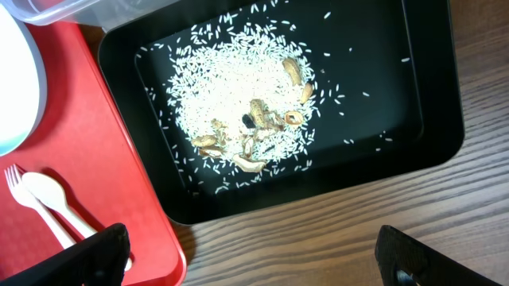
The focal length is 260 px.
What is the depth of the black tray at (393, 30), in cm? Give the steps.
Real size ≈ 27.2 cm
Edge pixels: (126, 125), (453, 52)
Apparent size = √((453 - 126)² + (125 - 52)²) = 335 px
Distance = focal length × real size / apparent size = 260 × 27.2 / 335 = 21.1 cm
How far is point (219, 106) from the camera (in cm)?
25.1
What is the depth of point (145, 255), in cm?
31.1
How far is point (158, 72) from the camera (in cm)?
25.2
